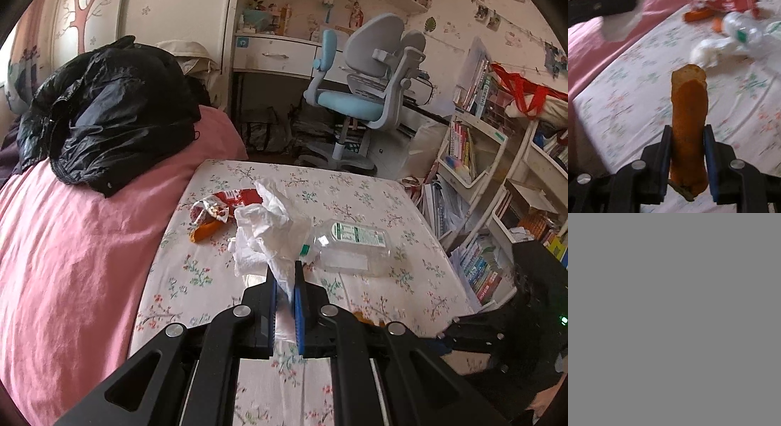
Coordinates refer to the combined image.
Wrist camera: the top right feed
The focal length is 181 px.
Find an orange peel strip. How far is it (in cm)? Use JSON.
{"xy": [689, 113], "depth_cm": 10.3}
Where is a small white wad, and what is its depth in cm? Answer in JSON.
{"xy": [708, 50], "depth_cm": 24.4}
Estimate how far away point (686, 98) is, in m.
0.102
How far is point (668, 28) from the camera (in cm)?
34.2
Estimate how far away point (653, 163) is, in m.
0.081
